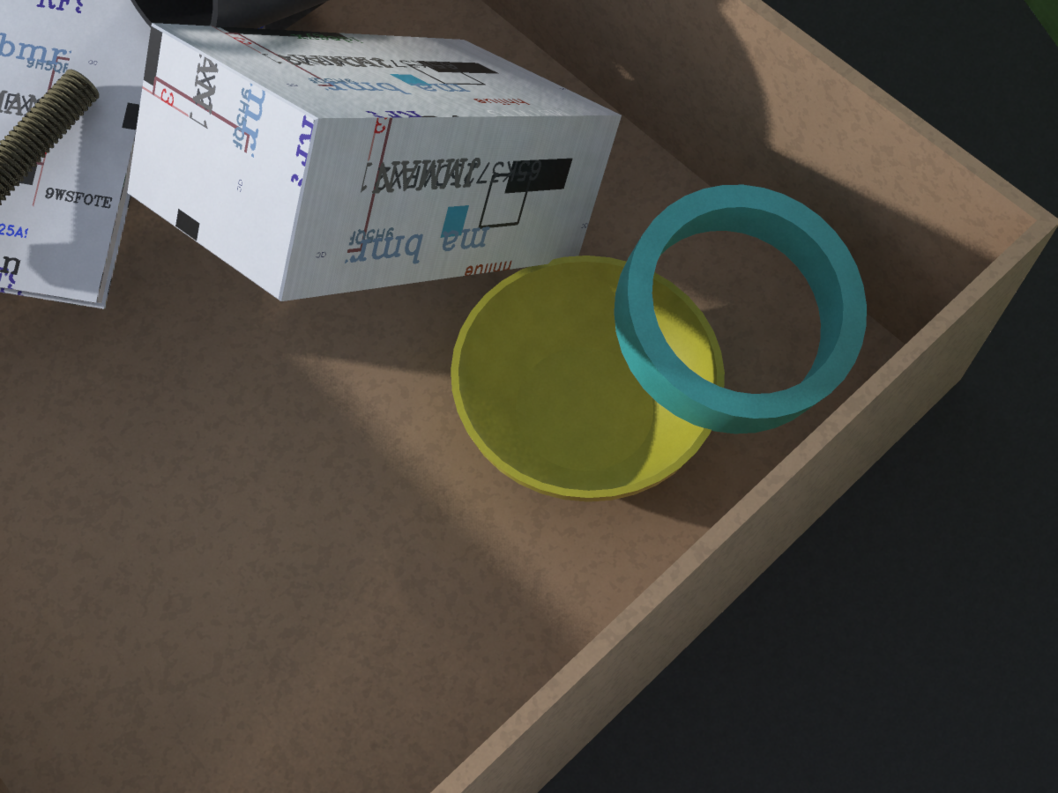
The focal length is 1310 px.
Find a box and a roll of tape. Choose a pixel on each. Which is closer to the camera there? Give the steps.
Box: at (362, 156), depth: about 43.6 cm
Roll of tape: at (791, 239), depth: about 52.4 cm
Compare the depths: 43.6 < 52.4
Closer: box
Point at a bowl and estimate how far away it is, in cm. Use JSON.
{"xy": [575, 382], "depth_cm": 55.7}
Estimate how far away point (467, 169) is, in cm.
47.9
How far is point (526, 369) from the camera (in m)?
0.559
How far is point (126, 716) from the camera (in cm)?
49.8
